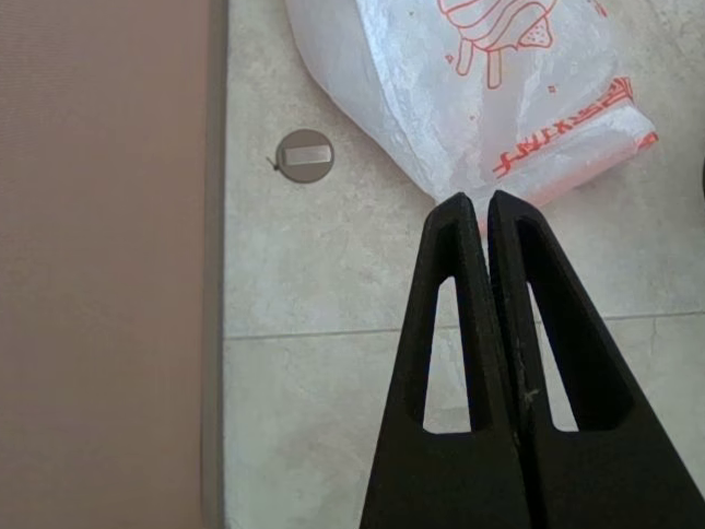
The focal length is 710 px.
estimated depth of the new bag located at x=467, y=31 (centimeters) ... 66.7
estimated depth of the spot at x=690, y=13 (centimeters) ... 78.0
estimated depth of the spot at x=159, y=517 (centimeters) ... 51.2
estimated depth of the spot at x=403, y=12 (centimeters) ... 65.2
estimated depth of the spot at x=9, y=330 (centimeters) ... 37.0
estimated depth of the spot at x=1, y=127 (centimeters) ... 39.0
